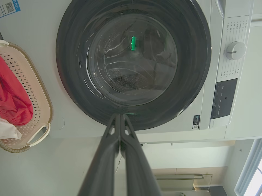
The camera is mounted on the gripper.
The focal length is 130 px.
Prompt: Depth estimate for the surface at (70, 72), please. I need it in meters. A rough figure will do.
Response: 0.42 m

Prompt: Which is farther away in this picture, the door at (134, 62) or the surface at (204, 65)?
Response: the door at (134, 62)

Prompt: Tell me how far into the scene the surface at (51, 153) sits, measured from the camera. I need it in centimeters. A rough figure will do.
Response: 61 cm

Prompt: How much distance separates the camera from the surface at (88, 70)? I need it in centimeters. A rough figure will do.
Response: 45 cm

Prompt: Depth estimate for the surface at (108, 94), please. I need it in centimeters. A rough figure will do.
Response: 50 cm

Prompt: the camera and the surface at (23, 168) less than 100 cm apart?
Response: yes

